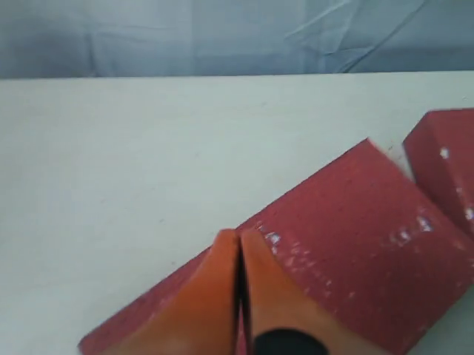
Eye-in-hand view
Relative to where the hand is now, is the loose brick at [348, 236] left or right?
Right.

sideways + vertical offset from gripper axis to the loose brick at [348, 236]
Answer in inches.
Right: 2.9 inches; down: 2.4 inches.

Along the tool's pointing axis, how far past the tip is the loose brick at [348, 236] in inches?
About 4.4 inches.

